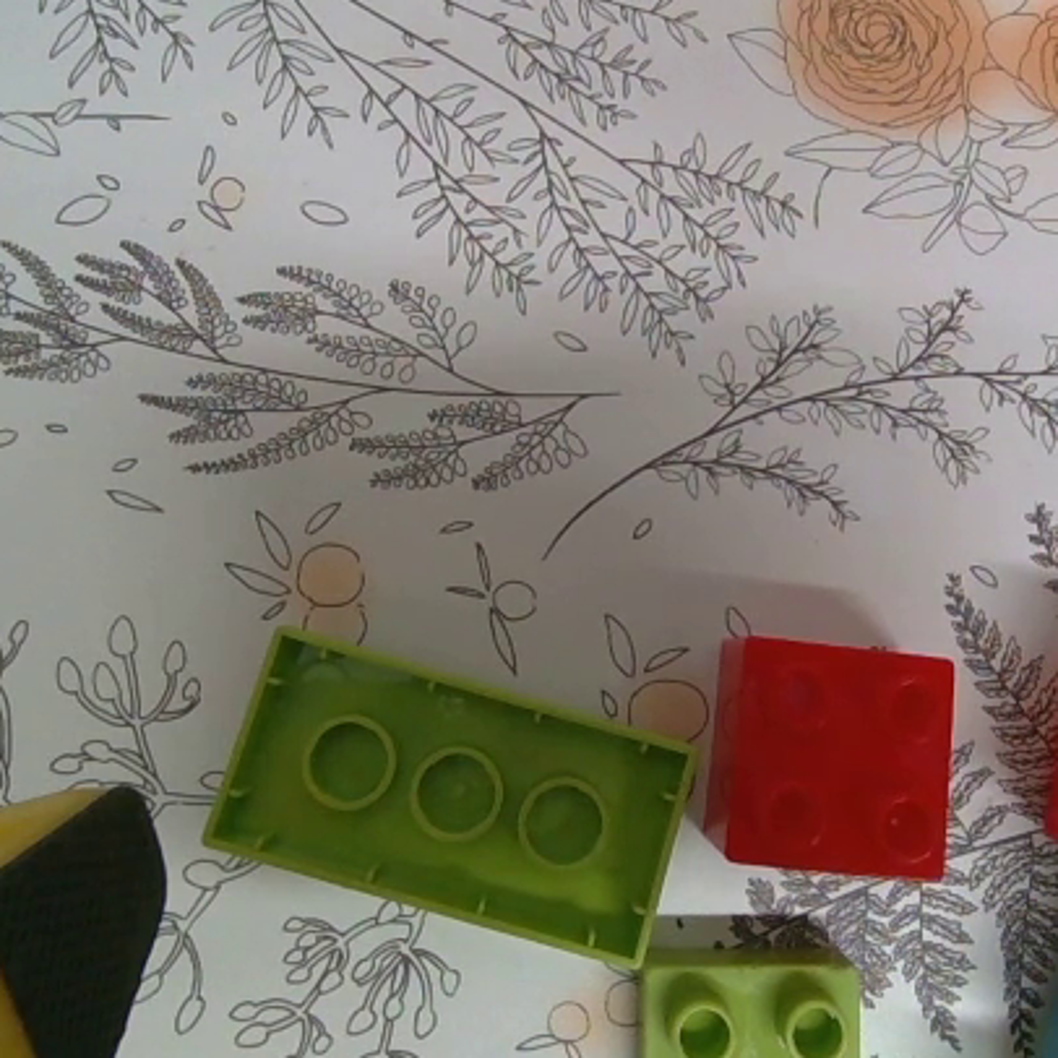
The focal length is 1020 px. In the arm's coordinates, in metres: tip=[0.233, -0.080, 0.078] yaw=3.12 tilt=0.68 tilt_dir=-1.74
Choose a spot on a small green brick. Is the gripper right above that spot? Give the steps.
Small green brick: at (746, 1017)
Spot straight below the gripper: (602, 780)
Gap right in the picture ≈ 0.021 m
Gap up in the picture ≈ -0.034 m
Picture right, in the arm's axes = (cos(yaw), sin(yaw)) = (cos(3.12), sin(3.12)) = (-1.000, 0.022)
Picture up, in the arm's axes = (-sin(yaw), cos(yaw)) = (-0.022, -1.000)
Move = gap right · picture right + gap up · picture up = 0.021 · (-1.000, 0.022) + (-0.034) · (-0.022, -1.000) = (-0.020, 0.034) m
Goal = tip + move = (0.233, -0.080) + (-0.020, 0.034) = (0.213, -0.046) m
Distance to move = √((-0.020)² + 0.034²) = 0.039 m
Lined up (within 0.02 m)? 0.039 ≥ 0.02, so no
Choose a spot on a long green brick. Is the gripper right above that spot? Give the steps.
Long green brick: at (452, 793)
Spot straight below the gripper: (602, 780)
Gap right in the picture ≈ -0.022 m
Gap up in the picture ≈ -0.001 m
Picture right, in the arm's axes = (cos(yaw), sin(yaw)) = (cos(3.12), sin(3.12)) = (-1.000, 0.022)
Picture up, in the arm's axes = (-sin(yaw), cos(yaw)) = (-0.022, -1.000)
Move = gap right · picture right + gap up · picture up = -0.022 · (-1.000, 0.022) + (-0.001) · (-0.022, -1.000) = (0.022, 0.001) m
Goal = tip + move = (0.233, -0.080) + (0.022, 0.001) = (0.255, -0.079) m
Distance to move = √(0.022² + 0.001²) = 0.022 m
Lined up (within 0.02 m)? 0.022 ≥ 0.02, so no
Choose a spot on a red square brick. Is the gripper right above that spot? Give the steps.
Red square brick: at (835, 751)
Spot straight below the gripper: (602, 780)
Gap right in the picture ≈ 0.032 m
Gap up in the picture ≈ 0.004 m
Picture right, in the arm's axes = (cos(yaw), sin(yaw)) = (cos(3.12), sin(3.12)) = (-1.000, 0.022)
Picture up, in the arm's axes = (-sin(yaw), cos(yaw)) = (-0.022, -1.000)
Move = gap right · picture right + gap up · picture up = 0.032 · (-1.000, 0.022) + 0.004 · (-0.022, -1.000) = (-0.032, -0.003) m
Goal = tip + move = (0.233, -0.080) + (-0.032, -0.003) = (0.201, -0.083) m
Distance to move = √((-0.032)² + (-0.003)²) = 0.032 m
Lined up (within 0.02 m)? 0.032 ≥ 0.02, so no
